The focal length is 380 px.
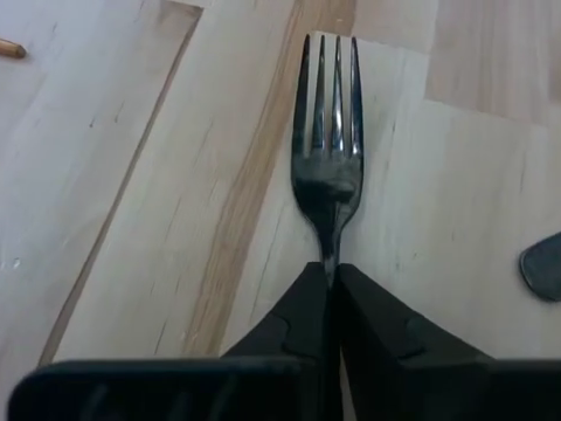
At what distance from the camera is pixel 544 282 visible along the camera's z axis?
93 millimetres

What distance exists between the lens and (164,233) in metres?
0.102

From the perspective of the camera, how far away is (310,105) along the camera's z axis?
4.04 inches

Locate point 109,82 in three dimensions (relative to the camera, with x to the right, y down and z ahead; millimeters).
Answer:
(-52, -39, 116)

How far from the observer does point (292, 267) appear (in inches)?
3.84

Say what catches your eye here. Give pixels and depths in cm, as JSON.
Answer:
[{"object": "dark fork", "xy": [327, 147], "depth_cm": 9.9}]

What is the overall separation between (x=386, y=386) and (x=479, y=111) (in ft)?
0.282

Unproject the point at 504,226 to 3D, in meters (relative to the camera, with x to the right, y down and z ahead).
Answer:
(0.060, 0.004, 0.098)

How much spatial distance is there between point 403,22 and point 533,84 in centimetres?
4.4

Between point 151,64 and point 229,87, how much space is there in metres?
0.026

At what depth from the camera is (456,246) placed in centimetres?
9.6

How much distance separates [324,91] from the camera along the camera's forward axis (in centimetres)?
10.3

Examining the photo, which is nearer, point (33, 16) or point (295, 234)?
point (295, 234)

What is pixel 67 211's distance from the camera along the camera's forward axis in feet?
0.343

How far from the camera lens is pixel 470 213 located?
0.099 metres

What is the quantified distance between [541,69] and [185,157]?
0.111 m
